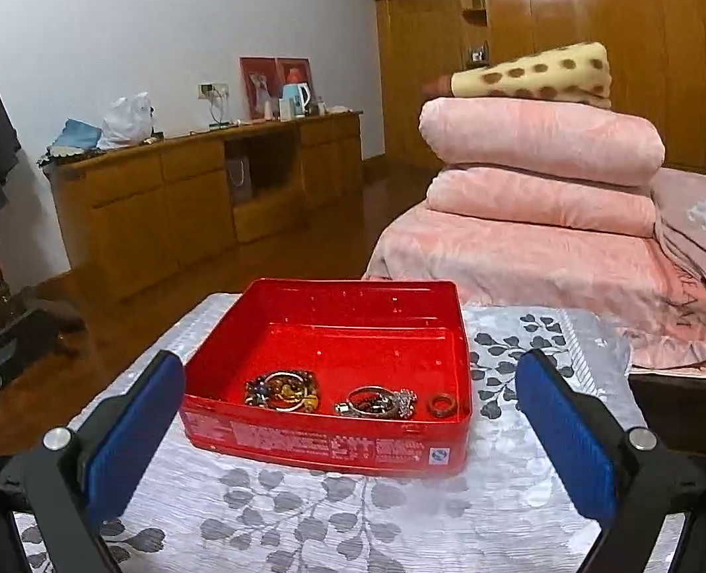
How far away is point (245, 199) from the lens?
210.9 centimetres

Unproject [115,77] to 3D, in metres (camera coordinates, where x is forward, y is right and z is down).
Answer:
(1.635, -1.242, -1.048)

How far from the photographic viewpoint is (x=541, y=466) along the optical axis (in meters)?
0.291

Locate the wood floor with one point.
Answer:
[323, 234]

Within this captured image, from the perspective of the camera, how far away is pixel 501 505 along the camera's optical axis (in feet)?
0.871

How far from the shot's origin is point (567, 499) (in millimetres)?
255

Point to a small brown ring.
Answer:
(442,403)

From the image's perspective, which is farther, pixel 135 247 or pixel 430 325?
pixel 135 247

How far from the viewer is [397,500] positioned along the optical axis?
28.4 centimetres

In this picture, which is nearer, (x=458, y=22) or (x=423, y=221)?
(x=423, y=221)

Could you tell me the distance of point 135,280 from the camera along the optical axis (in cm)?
159.9

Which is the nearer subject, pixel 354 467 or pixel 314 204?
pixel 354 467

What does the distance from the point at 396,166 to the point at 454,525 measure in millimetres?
3989

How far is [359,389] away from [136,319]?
147.6cm

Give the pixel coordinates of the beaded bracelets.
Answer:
[284,390]

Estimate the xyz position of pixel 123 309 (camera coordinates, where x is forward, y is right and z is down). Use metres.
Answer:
(1.601, -1.013, 0.126)

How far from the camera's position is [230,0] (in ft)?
6.893

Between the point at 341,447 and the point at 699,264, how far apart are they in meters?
0.839

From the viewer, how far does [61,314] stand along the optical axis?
1.402 meters

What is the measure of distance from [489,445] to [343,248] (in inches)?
71.05
